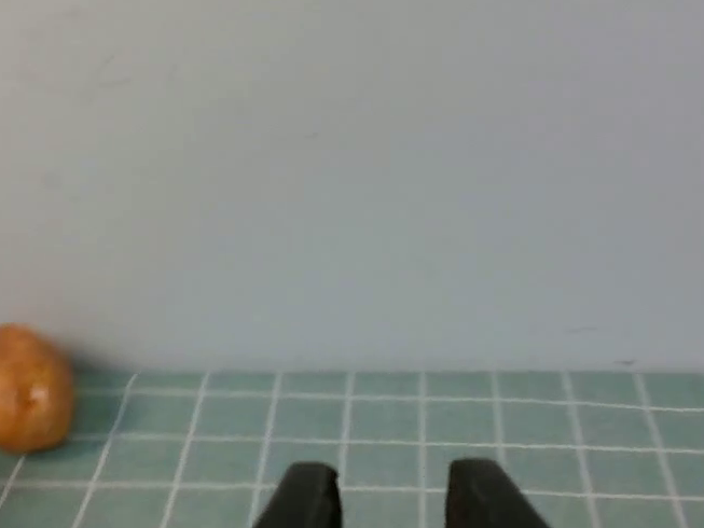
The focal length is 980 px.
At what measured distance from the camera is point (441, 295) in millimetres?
636

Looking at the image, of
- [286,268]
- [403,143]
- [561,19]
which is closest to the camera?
[561,19]

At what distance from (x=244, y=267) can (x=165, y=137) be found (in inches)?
3.90

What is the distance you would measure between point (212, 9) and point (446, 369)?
0.285 meters

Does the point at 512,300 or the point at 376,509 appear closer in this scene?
the point at 376,509

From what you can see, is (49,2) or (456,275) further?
(456,275)

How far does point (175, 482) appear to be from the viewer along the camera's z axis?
0.577m

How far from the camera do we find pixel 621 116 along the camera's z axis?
0.565 m

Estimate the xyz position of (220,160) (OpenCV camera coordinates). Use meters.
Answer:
(-0.079, -0.062, 0.587)

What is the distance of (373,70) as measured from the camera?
1.819 ft

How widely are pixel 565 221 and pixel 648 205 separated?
0.050 metres

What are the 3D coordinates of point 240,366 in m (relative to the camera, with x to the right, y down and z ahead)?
(-0.076, 0.071, 0.668)

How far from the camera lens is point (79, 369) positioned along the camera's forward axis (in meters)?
0.670

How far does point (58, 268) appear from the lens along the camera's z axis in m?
0.630

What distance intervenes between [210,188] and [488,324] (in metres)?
0.204

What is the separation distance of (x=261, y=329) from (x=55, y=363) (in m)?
0.133

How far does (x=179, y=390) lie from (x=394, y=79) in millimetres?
252

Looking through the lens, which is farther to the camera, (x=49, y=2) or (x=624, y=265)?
(x=624, y=265)

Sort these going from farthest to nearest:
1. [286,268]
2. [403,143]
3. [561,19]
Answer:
[286,268] → [403,143] → [561,19]

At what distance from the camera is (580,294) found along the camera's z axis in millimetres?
634

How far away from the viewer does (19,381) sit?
574 mm

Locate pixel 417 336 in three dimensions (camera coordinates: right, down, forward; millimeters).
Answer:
(44, 49, 653)

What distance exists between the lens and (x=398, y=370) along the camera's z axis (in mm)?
666
